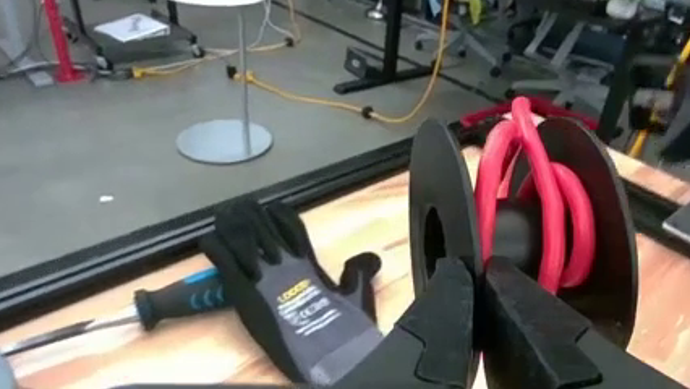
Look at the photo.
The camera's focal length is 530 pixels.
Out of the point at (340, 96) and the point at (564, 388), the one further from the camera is the point at (340, 96).
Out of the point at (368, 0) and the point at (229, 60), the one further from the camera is the point at (368, 0).
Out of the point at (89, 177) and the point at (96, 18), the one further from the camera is the point at (96, 18).
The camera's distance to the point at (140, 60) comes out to 10.6 feet.
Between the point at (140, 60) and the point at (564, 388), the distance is 11.4 feet.
